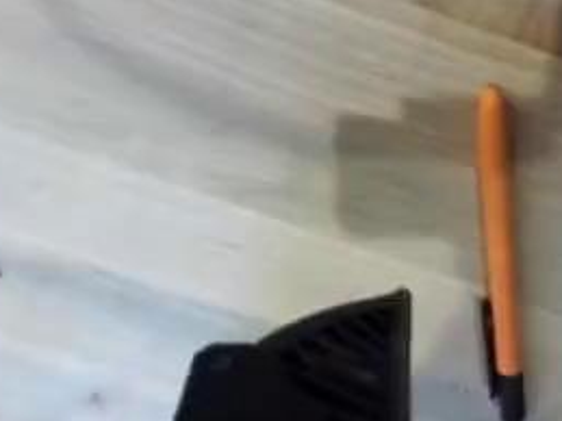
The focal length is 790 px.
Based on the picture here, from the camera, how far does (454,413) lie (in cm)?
31.9

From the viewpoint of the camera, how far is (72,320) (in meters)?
0.339

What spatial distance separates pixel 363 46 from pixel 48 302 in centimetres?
16.6

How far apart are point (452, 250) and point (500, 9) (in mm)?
89

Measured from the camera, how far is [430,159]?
0.282 meters

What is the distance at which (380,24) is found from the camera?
10.59 inches

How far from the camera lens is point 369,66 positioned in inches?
10.82

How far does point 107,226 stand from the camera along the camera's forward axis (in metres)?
0.319

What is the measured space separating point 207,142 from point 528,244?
0.124 meters

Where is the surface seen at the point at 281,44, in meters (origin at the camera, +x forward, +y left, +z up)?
(0.279, -0.001, 0.057)

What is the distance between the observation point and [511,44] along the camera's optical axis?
0.262m

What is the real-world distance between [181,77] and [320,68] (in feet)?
0.163

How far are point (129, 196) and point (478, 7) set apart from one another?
14.7 centimetres

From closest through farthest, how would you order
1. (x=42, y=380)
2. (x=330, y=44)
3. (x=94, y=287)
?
(x=330, y=44) < (x=94, y=287) < (x=42, y=380)

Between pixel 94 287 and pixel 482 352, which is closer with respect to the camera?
pixel 482 352

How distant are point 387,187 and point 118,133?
0.328ft

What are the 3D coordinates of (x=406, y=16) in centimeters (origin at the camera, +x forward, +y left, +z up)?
(26.6, -4.3, 6.5)

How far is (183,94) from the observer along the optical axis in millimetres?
293

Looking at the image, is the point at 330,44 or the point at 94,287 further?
the point at 94,287

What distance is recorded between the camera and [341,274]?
1.004 feet

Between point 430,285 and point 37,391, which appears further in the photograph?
point 37,391

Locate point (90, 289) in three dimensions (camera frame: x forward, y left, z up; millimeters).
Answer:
(331, 75, -32)

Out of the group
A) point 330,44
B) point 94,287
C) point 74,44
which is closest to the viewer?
point 330,44
